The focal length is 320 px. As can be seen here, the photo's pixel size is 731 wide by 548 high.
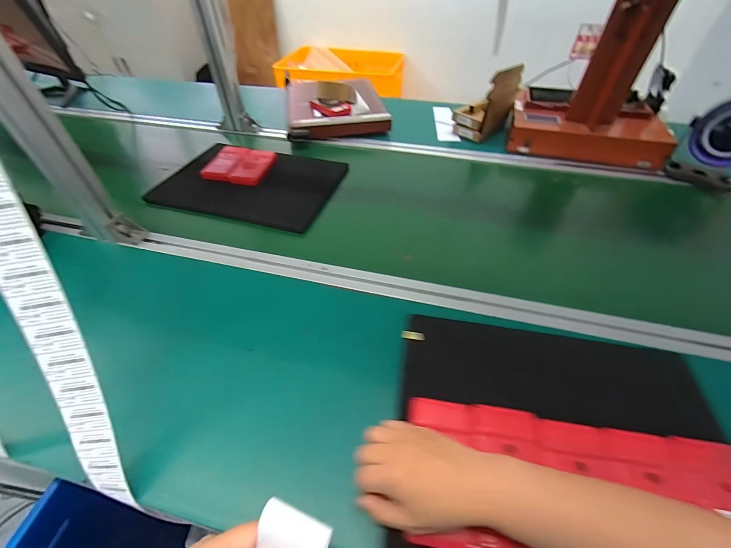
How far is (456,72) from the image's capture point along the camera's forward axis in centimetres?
172.7

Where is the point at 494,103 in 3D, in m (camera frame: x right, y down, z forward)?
(0.295, -0.393, 0.739)

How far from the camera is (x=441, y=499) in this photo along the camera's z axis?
0.252 meters

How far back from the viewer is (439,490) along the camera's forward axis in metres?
0.255

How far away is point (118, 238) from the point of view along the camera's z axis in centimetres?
53.7

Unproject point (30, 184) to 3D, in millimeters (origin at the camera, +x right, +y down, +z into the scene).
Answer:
(-551, -147, 528)

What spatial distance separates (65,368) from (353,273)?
0.336m

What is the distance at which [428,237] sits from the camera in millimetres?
1039

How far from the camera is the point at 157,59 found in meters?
1.911

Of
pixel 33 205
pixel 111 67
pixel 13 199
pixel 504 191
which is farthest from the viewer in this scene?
pixel 111 67

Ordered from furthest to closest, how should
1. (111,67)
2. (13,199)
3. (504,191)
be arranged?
(111,67)
(504,191)
(13,199)

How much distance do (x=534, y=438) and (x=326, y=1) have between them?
221.1 centimetres

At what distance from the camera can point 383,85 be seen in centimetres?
177.1

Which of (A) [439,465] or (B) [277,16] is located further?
(B) [277,16]

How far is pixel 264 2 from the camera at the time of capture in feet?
5.848

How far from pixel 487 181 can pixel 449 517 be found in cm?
80.6

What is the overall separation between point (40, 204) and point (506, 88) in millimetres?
954

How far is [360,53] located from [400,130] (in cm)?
129.4

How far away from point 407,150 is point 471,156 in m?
0.163

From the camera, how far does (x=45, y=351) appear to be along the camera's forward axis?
0.266 metres

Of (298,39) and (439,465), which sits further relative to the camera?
(298,39)

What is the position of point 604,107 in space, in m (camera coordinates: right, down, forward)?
(0.505, -0.352, 0.680)
